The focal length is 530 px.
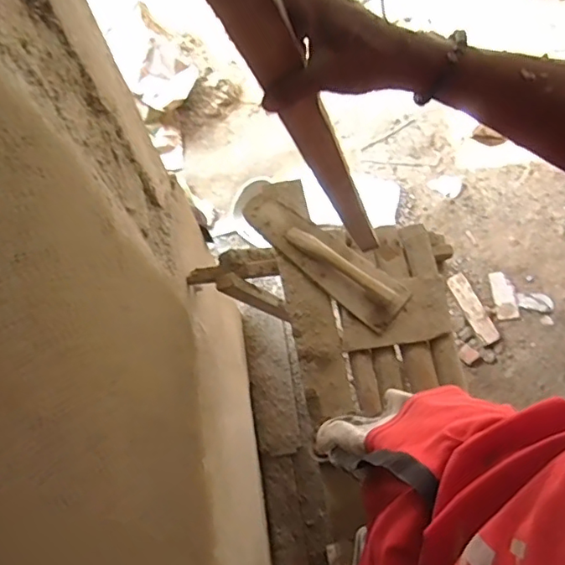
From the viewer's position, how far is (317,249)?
1.383 m

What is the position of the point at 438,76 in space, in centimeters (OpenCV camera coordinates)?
(11.5, -15.1, 39.3)

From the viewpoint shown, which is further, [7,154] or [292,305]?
[292,305]

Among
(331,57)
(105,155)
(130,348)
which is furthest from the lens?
(105,155)

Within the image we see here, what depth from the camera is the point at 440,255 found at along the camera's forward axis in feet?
4.973

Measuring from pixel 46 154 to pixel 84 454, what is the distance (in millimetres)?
344

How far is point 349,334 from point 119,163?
0.726m

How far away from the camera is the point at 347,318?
1.394 metres

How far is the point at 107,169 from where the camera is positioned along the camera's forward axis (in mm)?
912

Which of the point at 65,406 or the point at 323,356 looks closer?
the point at 65,406

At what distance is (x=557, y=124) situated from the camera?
0.377 meters

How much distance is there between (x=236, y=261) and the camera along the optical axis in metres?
1.497

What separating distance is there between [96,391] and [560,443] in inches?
20.65

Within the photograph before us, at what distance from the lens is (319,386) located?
4.458 feet

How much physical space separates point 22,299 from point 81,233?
208 mm

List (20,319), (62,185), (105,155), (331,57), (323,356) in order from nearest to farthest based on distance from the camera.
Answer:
(331,57) < (20,319) < (62,185) < (105,155) < (323,356)

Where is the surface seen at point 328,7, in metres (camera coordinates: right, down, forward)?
(0.033, -0.196, 0.381)

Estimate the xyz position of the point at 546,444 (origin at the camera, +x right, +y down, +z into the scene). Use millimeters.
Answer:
(172, 105, 347)

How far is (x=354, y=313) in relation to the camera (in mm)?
1386

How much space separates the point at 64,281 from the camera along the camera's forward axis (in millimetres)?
610

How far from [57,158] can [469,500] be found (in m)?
0.571

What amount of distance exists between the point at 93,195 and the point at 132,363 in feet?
0.844

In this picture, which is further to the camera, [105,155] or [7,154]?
[105,155]
